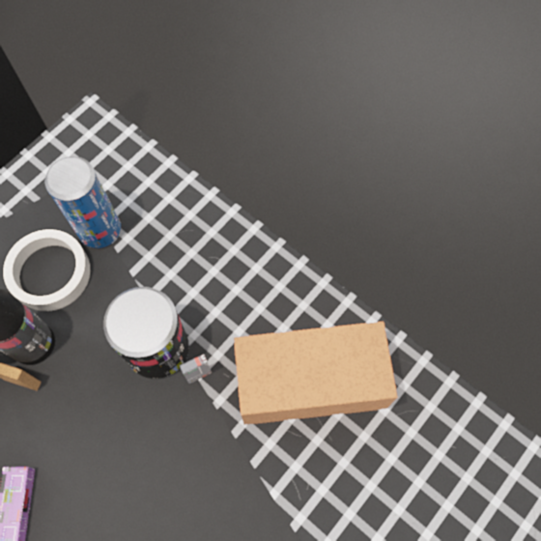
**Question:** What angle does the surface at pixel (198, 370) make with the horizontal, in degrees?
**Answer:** 89

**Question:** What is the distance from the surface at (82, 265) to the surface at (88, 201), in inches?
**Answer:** 4.0

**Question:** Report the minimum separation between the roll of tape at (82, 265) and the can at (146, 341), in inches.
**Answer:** 3.2

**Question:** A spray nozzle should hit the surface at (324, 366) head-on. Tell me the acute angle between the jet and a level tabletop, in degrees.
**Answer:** 90

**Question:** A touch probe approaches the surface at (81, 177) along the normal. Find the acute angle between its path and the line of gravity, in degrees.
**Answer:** 0

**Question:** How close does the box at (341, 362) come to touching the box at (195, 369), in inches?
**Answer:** 1.2

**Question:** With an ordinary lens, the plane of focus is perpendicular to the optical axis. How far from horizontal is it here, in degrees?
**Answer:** 22

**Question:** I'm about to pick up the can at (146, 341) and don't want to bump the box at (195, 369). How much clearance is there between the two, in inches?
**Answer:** 0.4

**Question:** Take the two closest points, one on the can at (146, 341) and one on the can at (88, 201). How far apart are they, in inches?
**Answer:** 4.3

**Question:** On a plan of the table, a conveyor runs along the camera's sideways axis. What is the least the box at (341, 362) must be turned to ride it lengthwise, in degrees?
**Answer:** 6

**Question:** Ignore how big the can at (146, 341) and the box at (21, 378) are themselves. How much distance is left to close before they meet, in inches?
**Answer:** 3.9

